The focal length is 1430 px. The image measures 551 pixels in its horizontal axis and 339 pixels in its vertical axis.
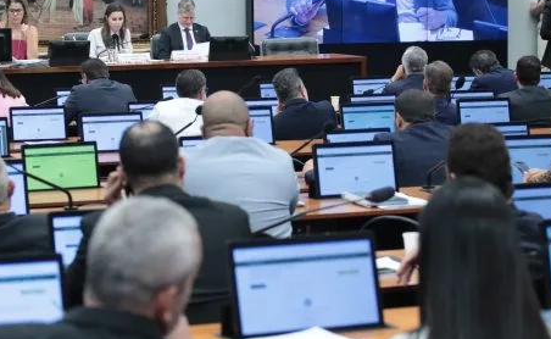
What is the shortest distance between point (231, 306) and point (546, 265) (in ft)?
3.26

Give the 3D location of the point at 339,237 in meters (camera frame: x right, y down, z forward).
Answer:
(0.19, 0.20, 4.14)

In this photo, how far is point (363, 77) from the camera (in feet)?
45.6

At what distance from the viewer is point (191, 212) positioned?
174 inches

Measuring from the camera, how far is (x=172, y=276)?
2.51 metres

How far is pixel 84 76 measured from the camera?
37.0 feet

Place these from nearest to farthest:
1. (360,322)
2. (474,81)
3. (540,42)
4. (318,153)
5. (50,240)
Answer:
(360,322) < (50,240) < (318,153) < (474,81) < (540,42)

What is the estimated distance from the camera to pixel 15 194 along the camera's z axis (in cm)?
665

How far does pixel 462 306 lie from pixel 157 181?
6.79 ft

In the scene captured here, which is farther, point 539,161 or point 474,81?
point 474,81

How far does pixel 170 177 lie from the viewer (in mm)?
4557

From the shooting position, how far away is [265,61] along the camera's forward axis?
14261mm

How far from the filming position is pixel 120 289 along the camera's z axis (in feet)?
8.17

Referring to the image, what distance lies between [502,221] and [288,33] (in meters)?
15.1

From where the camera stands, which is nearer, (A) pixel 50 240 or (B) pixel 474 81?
(A) pixel 50 240

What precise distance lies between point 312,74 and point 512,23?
18.7 feet

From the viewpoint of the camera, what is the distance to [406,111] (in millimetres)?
7891

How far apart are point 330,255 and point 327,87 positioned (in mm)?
10571

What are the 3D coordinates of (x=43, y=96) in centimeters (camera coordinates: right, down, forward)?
(-221, -69, 1352)

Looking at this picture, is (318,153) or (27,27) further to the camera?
(27,27)

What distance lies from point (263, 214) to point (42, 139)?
14.7 feet

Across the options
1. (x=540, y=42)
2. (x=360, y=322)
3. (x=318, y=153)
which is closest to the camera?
(x=360, y=322)

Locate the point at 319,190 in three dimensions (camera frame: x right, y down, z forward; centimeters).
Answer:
(23, 11, 733)
